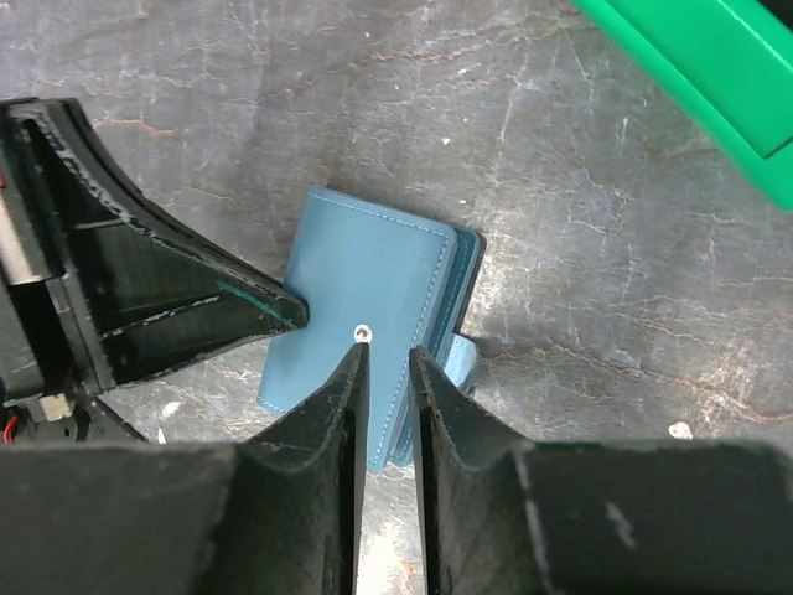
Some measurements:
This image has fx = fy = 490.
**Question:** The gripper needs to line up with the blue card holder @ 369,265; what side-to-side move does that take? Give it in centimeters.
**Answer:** left: 0.7 cm

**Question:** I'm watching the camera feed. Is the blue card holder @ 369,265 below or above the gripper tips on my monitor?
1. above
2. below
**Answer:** 1

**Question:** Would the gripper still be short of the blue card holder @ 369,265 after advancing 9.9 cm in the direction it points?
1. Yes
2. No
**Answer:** 2

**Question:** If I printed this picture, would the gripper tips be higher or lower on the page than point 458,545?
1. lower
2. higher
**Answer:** 2

